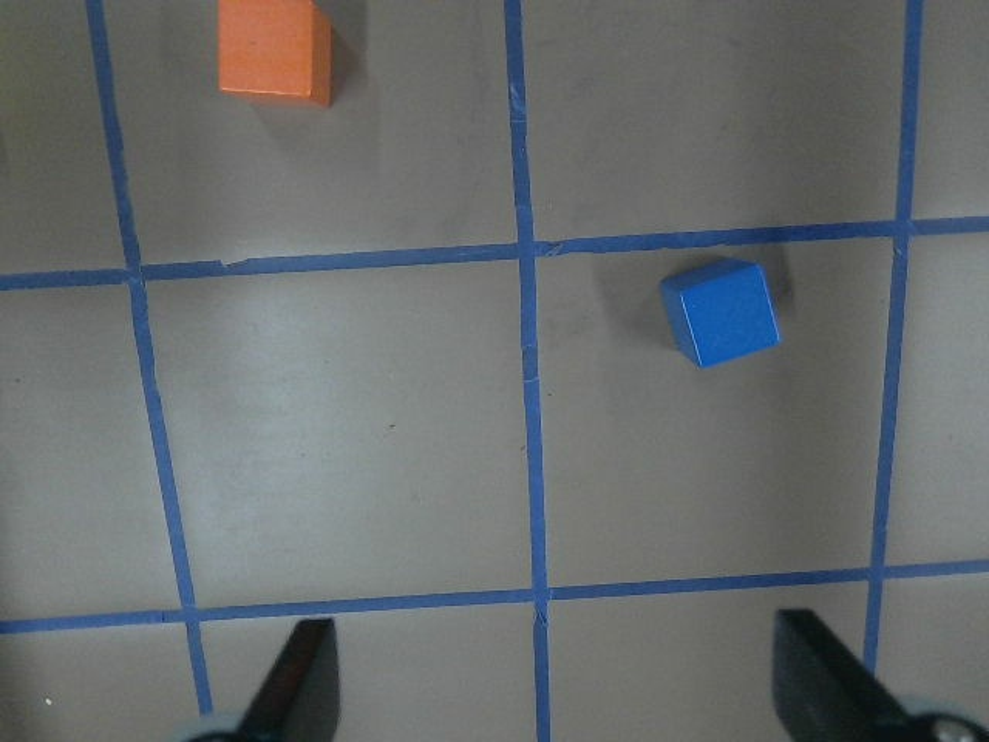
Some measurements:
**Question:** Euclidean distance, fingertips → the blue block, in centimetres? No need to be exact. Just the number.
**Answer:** 29

